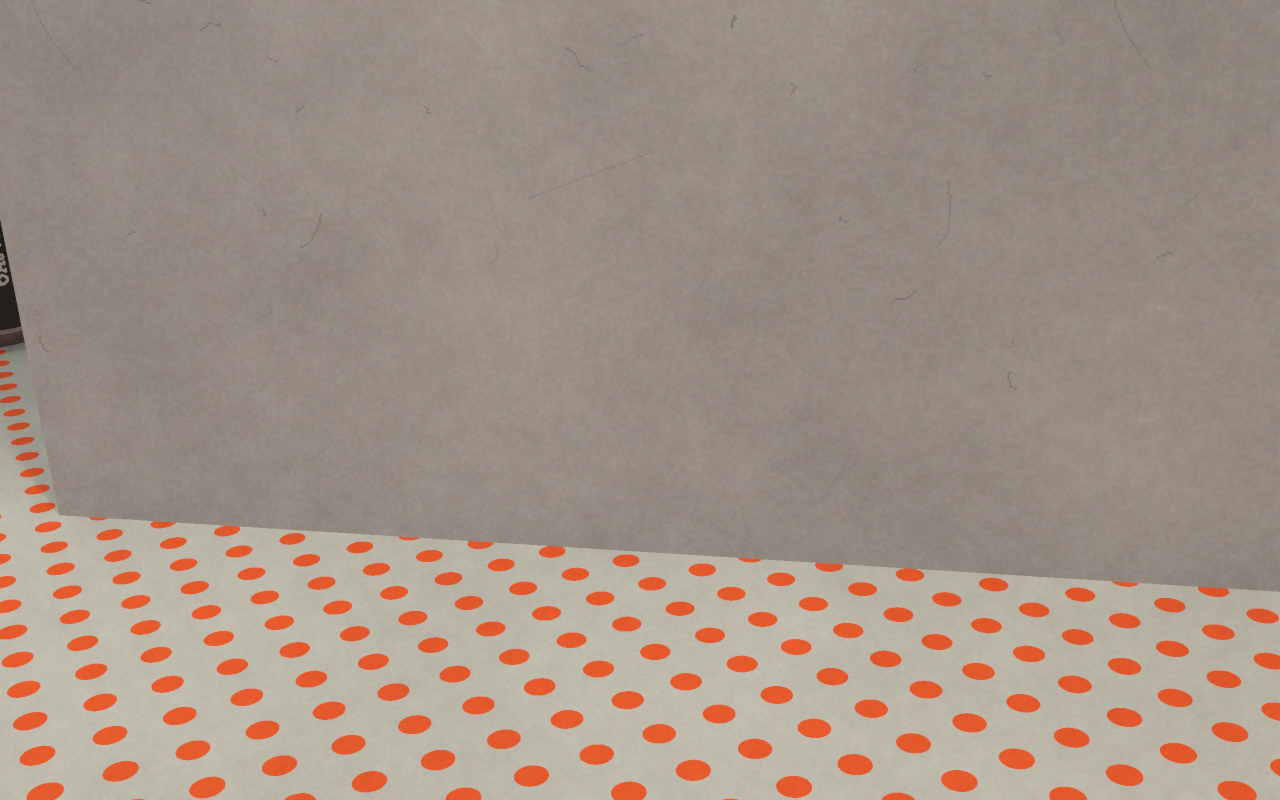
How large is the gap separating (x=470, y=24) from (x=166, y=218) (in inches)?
2.24

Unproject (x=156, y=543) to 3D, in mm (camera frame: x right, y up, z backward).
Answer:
(-77, -23, -225)

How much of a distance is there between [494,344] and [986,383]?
7.1 centimetres

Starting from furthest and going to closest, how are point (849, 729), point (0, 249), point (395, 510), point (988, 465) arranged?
point (0, 249) > point (395, 510) > point (988, 465) > point (849, 729)

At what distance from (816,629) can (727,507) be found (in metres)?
0.026

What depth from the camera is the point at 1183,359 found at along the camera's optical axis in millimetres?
190

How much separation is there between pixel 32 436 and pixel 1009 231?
185 mm

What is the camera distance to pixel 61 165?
0.212 m

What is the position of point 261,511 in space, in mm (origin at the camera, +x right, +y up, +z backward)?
(-61, -18, -228)

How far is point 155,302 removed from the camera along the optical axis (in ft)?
0.714

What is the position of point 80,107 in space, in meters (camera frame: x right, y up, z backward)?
(-0.082, 0.043, -0.208)

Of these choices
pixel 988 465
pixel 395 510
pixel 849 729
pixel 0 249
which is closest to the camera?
pixel 849 729

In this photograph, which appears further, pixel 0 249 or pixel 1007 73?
pixel 0 249

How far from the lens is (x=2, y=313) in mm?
314

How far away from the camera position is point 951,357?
0.645 ft

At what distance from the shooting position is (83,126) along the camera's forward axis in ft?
0.687

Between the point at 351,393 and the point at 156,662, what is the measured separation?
0.049m

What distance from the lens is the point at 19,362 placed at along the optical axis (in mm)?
309

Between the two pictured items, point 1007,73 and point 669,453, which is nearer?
point 1007,73

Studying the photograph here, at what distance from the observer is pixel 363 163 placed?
20.3 centimetres

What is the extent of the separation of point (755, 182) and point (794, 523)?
2.02 inches

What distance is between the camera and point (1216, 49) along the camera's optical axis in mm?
176
